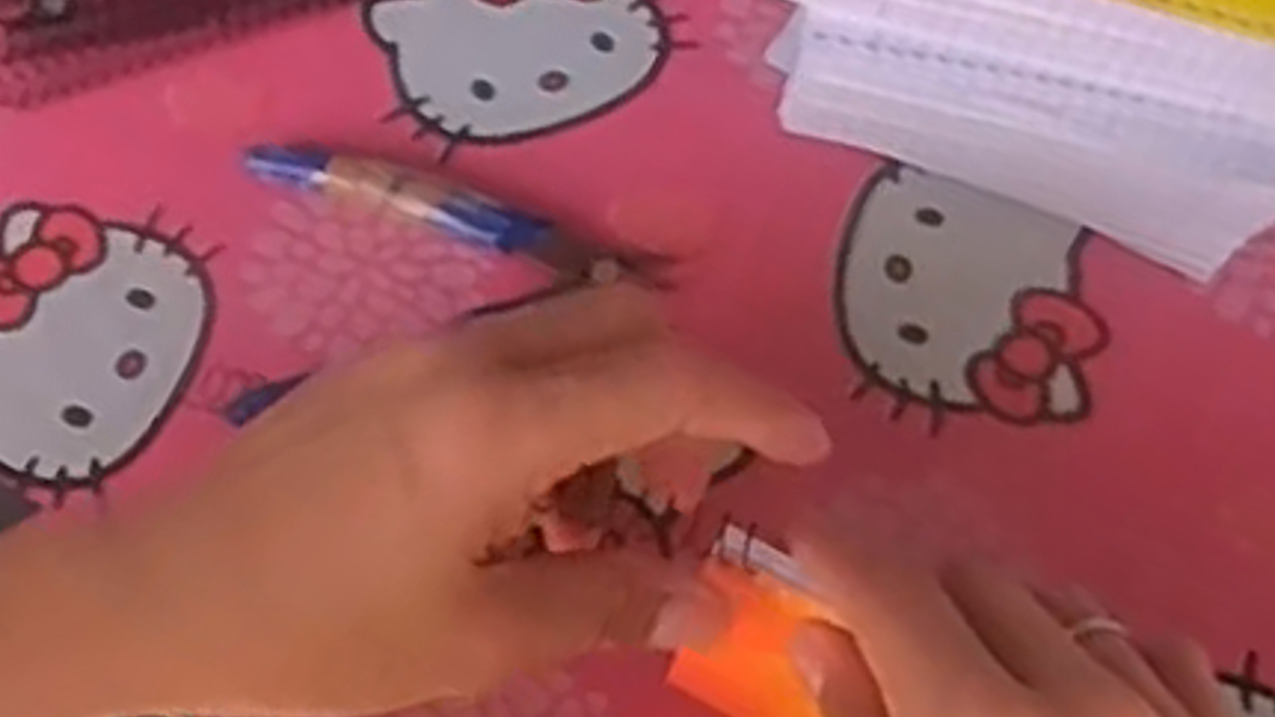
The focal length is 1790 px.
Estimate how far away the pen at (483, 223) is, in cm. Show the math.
Opposite edges: (252, 147), (667, 282)
Actual size across the line of sight ~ 12.2 cm
Apparent size = sqrt((667 - 252)**2 + (282 - 147)**2) = 436 px
Depth = focal length * actual size / apparent size = 1790 * 12.2 / 436 = 50.1 cm
